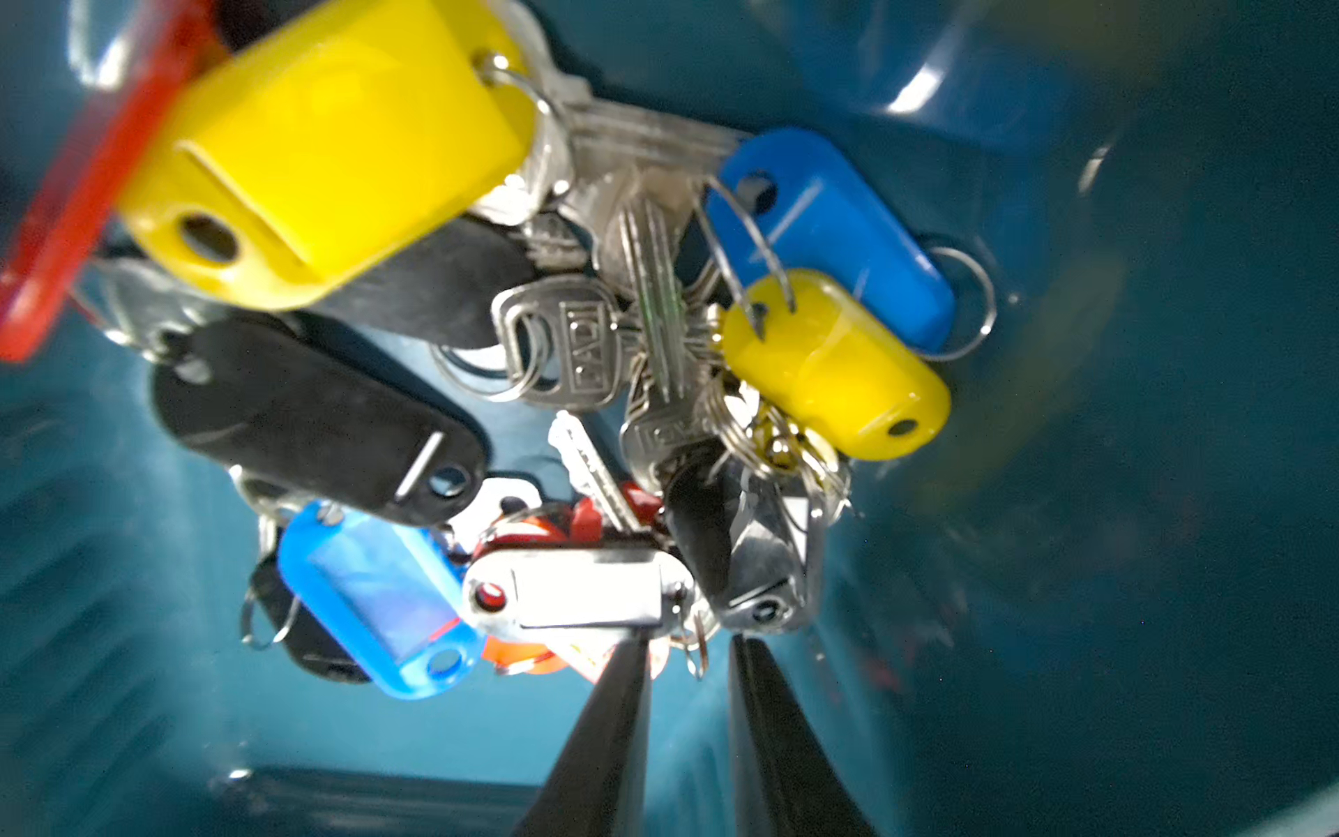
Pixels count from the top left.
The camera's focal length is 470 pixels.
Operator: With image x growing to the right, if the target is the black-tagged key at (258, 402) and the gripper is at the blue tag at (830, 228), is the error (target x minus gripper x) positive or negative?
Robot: Negative.
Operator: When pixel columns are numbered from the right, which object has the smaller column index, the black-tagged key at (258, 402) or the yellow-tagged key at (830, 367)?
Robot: The yellow-tagged key.
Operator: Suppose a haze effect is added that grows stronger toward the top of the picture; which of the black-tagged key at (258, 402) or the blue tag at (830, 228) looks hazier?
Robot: The blue tag.
